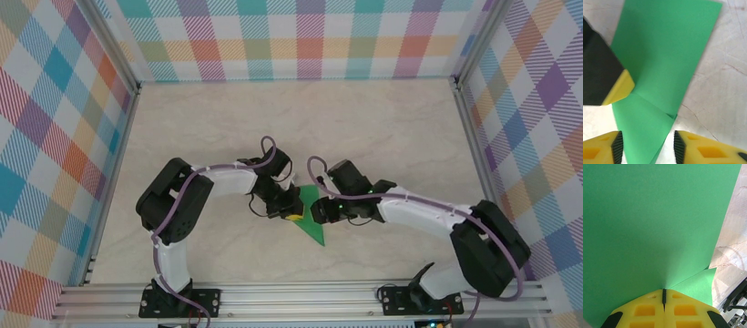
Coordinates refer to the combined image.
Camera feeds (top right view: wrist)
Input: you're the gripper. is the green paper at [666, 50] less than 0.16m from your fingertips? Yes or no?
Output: Yes
